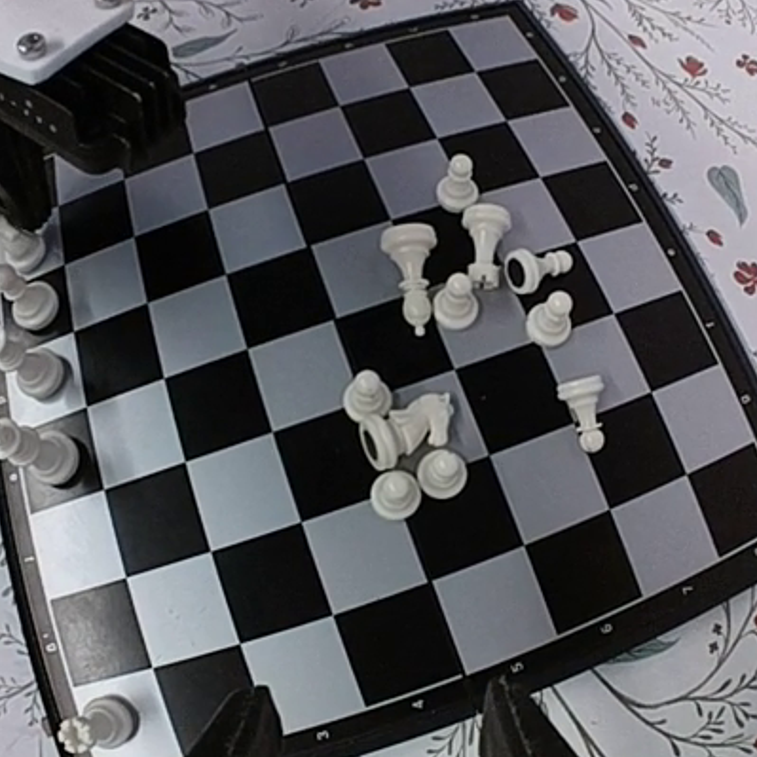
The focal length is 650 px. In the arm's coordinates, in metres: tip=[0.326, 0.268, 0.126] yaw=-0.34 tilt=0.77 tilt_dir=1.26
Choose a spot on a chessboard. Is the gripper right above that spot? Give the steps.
Chessboard: pixel (215, 558)
Spot straight below the gripper: (386, 657)
Error right in the image ≈ -0.054 m
Error up in the image ≈ 0.033 m
Image right, in the arm's axes = (cos(yaw), sin(yaw)) = (cos(-0.34), sin(-0.34)) = (0.943, -0.333)
Image up, in the arm's axes = (-sin(yaw), cos(yaw)) = (0.333, 0.943)
Move = error right × image right + error up × image up = -0.054 × (0.943, -0.333) + 0.033 × (0.333, 0.943) = (-0.040, 0.049) m
Target = tip + move = (0.326, 0.268) + (-0.040, 0.049) = (0.286, 0.317) m
Length of the move = √((-0.040)² + 0.049²) = 0.063 m
Lined up (within 0.02 m)? 0.063 ≥ 0.02, so no
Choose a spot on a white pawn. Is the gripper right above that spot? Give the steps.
White pawn: pixel (454, 190)
Spot straight below the gripper: (386, 657)
Error right in the image ≈ 0.031 m
Error up in the image ≈ 0.162 m
Image right, in the arm's axes = (cos(yaw), sin(yaw)) = (cos(-0.34), sin(-0.34)) = (0.943, -0.333)
Image up, in the arm's axes = (-sin(yaw), cos(yaw)) = (0.333, 0.943)
Move = error right × image right + error up × image up = 0.031 × (0.943, -0.333) + 0.162 × (0.333, 0.943) = (0.083, 0.142) m
Target = tip + move = (0.326, 0.268) + (0.083, 0.142) = (0.409, 0.410) m
Length of the move = √(0.083² + 0.142²) = 0.164 m
Lined up (within 0.02 m)? 0.164 ≥ 0.02, so no
